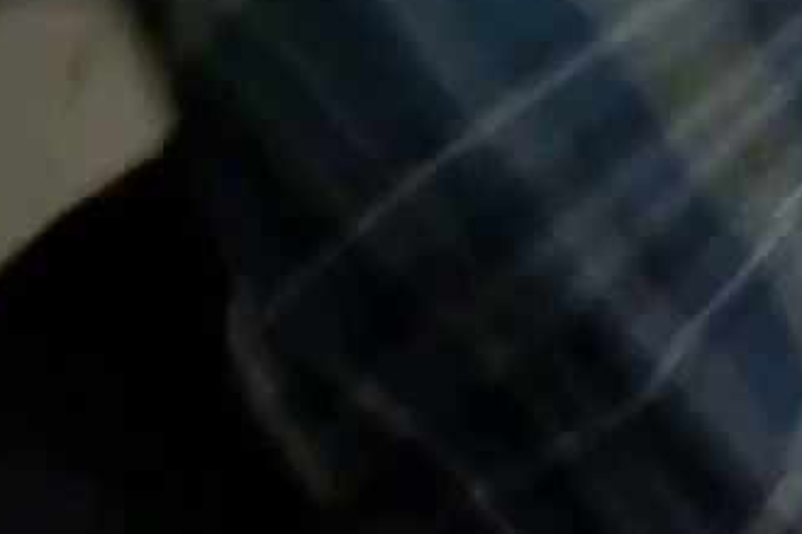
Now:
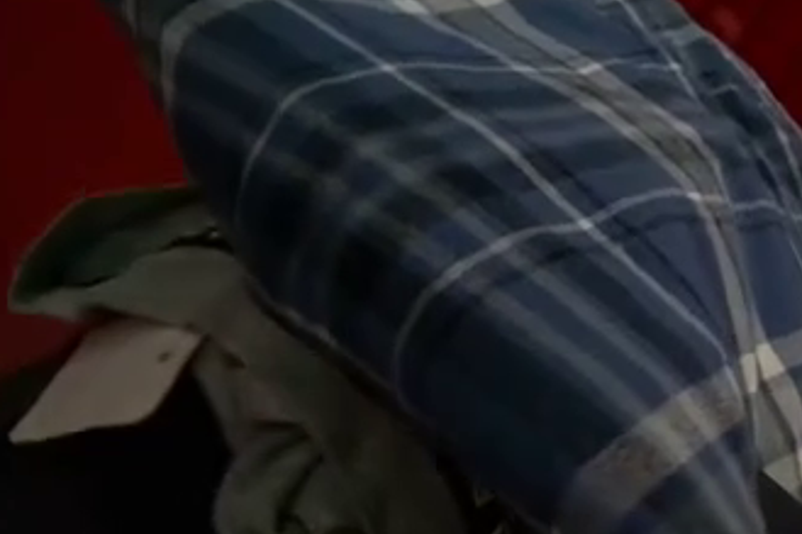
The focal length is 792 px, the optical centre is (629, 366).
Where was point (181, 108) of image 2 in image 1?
moved
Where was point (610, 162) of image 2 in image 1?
moved
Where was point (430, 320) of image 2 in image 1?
moved
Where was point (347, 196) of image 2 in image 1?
moved
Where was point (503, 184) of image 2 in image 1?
moved
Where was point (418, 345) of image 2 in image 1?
moved
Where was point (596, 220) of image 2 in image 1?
moved
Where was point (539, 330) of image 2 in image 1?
moved
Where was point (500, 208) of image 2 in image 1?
moved
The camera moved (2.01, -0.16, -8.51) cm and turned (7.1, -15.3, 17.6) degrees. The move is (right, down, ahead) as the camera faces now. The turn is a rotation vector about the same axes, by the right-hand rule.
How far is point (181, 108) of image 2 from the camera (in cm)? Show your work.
In image 1: it moved, so can't triangulate
Estimated depth ≈ 10.4 cm
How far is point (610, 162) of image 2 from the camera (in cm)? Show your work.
In image 1: it moved, so can't triangulate
Estimated depth ≈ 10.5 cm
